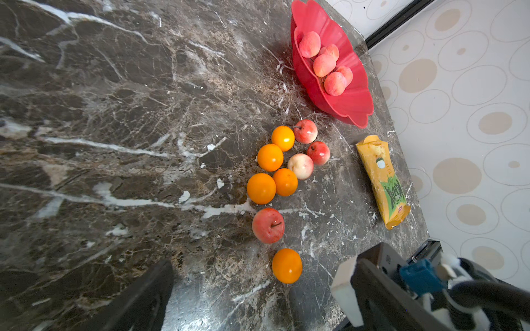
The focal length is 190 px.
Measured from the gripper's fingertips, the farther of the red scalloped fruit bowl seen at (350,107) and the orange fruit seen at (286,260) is the red scalloped fruit bowl.
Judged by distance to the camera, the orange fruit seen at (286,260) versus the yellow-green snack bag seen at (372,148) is closer.
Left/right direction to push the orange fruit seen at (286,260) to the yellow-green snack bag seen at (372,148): right.
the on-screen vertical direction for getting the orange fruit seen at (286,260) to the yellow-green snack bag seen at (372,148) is up
